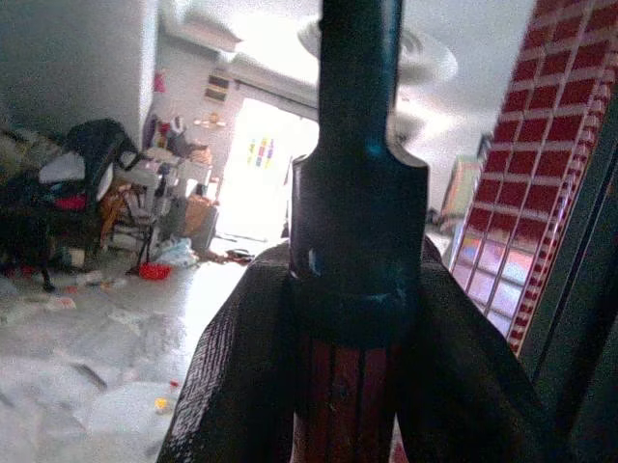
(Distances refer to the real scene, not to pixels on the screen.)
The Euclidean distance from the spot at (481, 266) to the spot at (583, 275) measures 0.136 m.
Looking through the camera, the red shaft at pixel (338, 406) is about 0.070 m away.
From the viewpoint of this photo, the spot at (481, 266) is 0.629 m away.
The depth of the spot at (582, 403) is 0.552 m.
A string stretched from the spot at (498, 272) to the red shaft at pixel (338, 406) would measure 0.606 m.
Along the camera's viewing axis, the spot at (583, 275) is 0.538 m out.
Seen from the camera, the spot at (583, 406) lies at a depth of 0.552 m.
